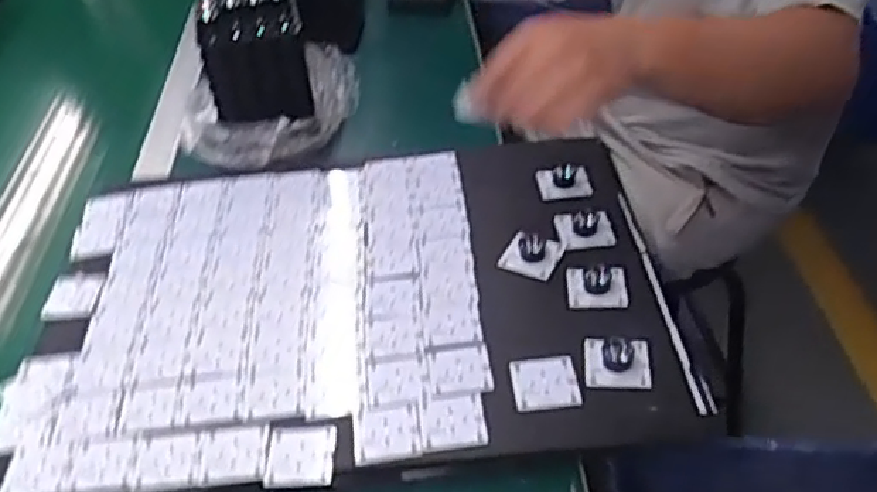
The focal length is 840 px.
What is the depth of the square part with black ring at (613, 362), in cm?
59.7
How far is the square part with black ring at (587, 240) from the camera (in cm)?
71.7
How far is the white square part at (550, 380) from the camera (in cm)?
59.3
